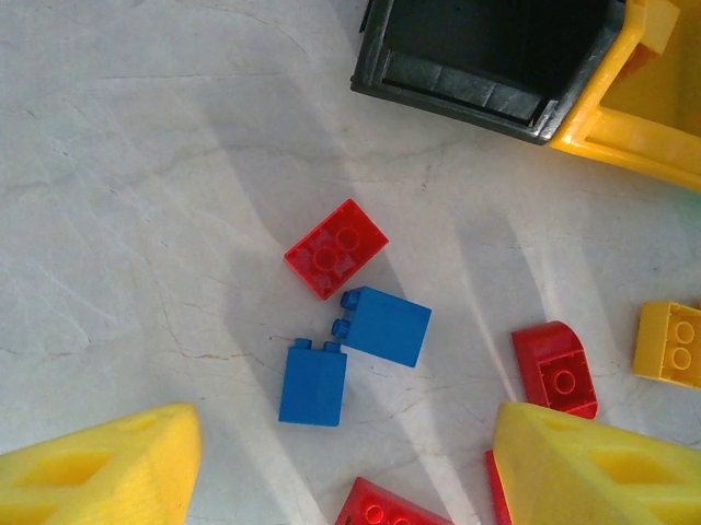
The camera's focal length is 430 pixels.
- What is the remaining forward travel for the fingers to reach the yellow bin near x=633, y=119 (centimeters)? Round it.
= 18
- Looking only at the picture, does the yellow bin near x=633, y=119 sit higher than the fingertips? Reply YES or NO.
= YES.
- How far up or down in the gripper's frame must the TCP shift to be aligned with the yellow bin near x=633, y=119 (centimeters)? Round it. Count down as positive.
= -4
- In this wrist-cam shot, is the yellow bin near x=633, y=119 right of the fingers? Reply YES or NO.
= YES.
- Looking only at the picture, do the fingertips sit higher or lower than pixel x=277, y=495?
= Higher.
